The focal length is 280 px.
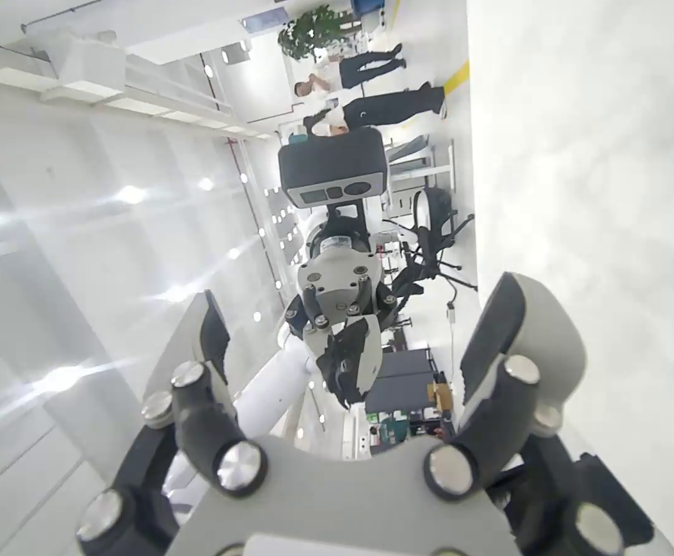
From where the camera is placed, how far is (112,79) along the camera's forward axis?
13.603 ft

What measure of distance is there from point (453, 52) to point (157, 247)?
506.3 cm

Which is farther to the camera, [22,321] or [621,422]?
[22,321]

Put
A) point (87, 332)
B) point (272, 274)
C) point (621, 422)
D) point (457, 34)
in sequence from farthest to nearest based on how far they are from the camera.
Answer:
point (272, 274) > point (87, 332) > point (457, 34) > point (621, 422)

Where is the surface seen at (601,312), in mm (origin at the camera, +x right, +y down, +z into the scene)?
(231, 30, 232)

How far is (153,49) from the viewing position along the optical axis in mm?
4329

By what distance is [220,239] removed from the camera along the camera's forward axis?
6.035 metres

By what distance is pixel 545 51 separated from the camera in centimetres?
25.4

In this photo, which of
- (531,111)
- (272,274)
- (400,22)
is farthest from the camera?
(272,274)

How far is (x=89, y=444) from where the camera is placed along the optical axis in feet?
13.363

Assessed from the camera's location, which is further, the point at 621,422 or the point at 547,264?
the point at 547,264

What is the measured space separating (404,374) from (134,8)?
6734mm

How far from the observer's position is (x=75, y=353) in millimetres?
4009

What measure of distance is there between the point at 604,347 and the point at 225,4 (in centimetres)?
570.8

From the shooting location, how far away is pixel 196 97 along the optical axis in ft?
18.311

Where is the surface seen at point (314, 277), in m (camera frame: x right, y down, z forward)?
(-0.018, -0.001, 0.231)

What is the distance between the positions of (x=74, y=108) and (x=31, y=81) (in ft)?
1.617

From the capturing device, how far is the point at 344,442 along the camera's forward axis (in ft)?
18.082

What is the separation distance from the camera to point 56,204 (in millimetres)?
3891

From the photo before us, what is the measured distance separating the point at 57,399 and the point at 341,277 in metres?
5.393

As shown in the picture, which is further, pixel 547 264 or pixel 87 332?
pixel 87 332

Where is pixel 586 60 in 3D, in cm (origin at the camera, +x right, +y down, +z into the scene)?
(20.2, -17.6, 21.1)

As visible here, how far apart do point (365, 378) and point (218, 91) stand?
7374 millimetres
